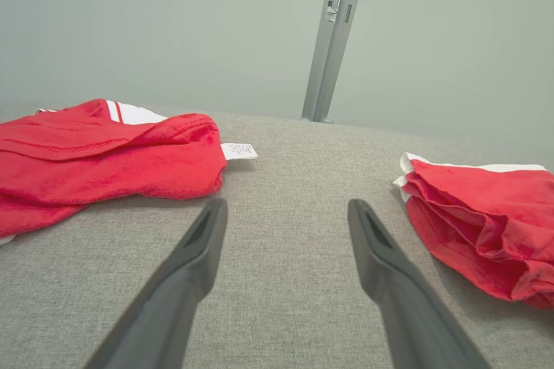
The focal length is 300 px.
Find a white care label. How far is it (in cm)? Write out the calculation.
Pixel: (236, 150)
Endpoints: (223, 151), (255, 151)
Size in pixels = 255 - 223 = 32 px
Real size ~ 3.1 cm
Distance = focal length * real size / size in pixels = 300 * 3.1 / 32 = 29.1 cm
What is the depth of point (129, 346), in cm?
5.8
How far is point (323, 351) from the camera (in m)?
0.17
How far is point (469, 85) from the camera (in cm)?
75.8
